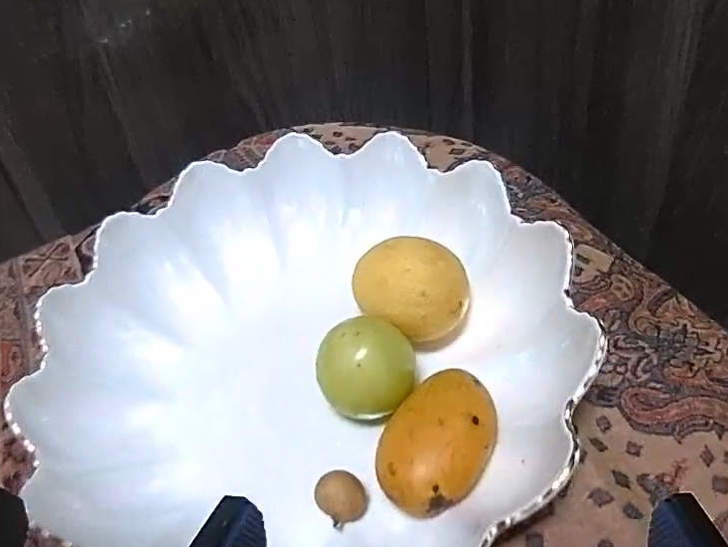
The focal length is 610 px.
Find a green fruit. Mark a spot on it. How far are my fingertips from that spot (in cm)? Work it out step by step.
Where the fingertips would meet: pixel (460, 504), depth ≈ 12.9 cm
Green fruit: pixel (365, 369), depth ≈ 27.7 cm
Ahead = object depth − fingertip depth = 27.7 − 12.9 = 14.8 cm
Right of the fingertips ≈ -4.2 cm
Down from the fingertips ≈ -2.1 cm
Total distance = √(ahead² + right² + down²) = √(14.8² + (-4.2)² + (-2.1)²) = 15.5 cm
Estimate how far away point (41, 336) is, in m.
0.269
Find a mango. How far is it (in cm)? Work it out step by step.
Pixel: (435, 441)
Opposite edges: (392, 504), (484, 386)
Size in pixels = √((484 − 392)² + (504 − 386)²) = 150 px
True size ≈ 6.5 cm
Depth = focal length × true size ÷ size in pixels = 610 × 6.5 ÷ 150 = 26.4 cm
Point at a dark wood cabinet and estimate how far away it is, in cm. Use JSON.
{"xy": [647, 1], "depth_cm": 33.7}
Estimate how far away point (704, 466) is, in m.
0.284
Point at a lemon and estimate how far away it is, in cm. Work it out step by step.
Pixel: (410, 289)
Opposite edges: (364, 254), (466, 319)
Size in pixels = √((466 − 364)² + (319 − 254)²) = 121 px
True size ≈ 6.1 cm
Depth = focal length × true size ÷ size in pixels = 610 × 6.1 ÷ 121 = 30.8 cm
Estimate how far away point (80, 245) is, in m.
0.401
